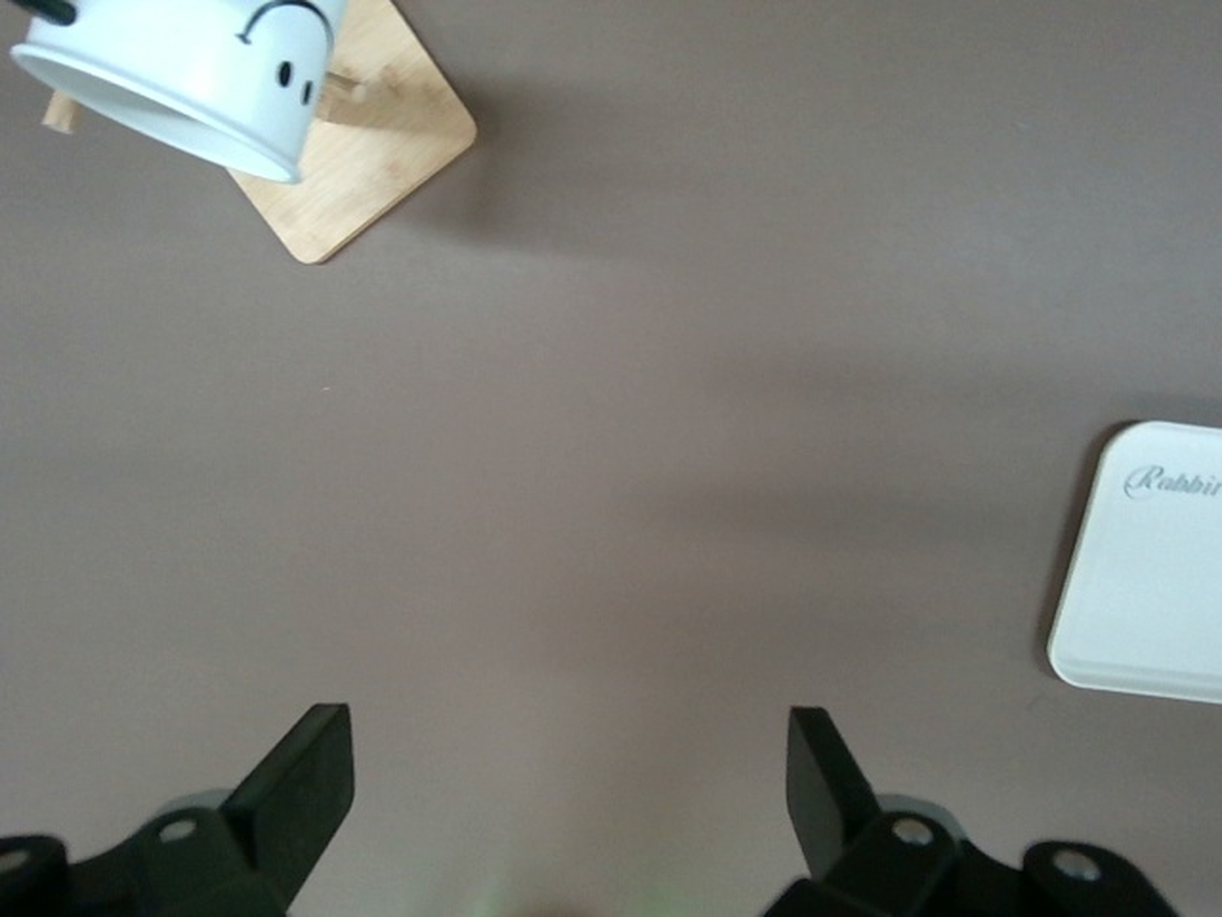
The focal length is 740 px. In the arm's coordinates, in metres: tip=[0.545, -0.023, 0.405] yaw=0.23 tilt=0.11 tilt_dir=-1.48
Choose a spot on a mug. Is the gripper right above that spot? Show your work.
Mug: at (218, 77)
Spot straight below the gripper: (612, 440)
Error right in the image: about -0.124 m
Error up in the image: about 0.176 m
Image right, in the arm's axes = (cos(yaw), sin(yaw)) = (cos(0.23), sin(0.23)) = (0.974, 0.228)
Image up, in the arm's axes = (-sin(yaw), cos(yaw)) = (-0.228, 0.974)
Move = error right * image right + error up * image up = -0.124 * (0.974, 0.228) + 0.176 * (-0.228, 0.974) = (-0.161, 0.143) m
Target = tip + move = (0.545, -0.023) + (-0.161, 0.143) = (0.384, 0.120) m
Length of the move = sqrt((-0.161)^2 + 0.143^2) = 0.215 m
Lined up (within 0.02 m)? 0.215 >= 0.02, so no
